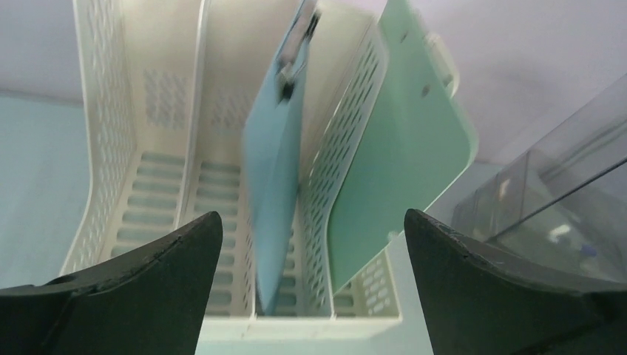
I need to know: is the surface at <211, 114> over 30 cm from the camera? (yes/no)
yes
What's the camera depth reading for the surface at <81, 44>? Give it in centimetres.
23.0 cm
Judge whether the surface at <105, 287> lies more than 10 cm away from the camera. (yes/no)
no
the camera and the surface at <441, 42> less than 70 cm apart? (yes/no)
yes
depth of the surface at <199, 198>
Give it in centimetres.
43.4 cm
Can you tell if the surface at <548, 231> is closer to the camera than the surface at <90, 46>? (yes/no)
no
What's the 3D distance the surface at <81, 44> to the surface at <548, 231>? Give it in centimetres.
51.2 cm
